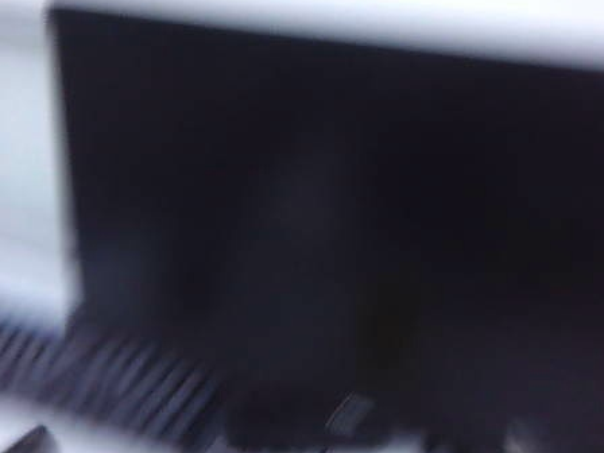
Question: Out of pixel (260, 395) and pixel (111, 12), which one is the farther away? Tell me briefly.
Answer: Pixel (260, 395) is more distant.

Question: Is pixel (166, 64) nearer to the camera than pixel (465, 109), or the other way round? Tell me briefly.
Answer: Pixel (465, 109) is in front.

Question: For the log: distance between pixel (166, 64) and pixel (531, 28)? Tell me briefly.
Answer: Around 27.8 centimetres.

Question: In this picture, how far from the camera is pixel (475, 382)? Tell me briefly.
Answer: Somewhere near 44.4 centimetres.

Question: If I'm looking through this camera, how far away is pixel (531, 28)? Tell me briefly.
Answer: Somewhere near 45.7 centimetres.

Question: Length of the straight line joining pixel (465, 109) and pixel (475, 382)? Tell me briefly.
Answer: I get 20.0 centimetres.

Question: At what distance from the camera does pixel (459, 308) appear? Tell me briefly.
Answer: Pixel (459, 308) sits about 42.6 centimetres away.

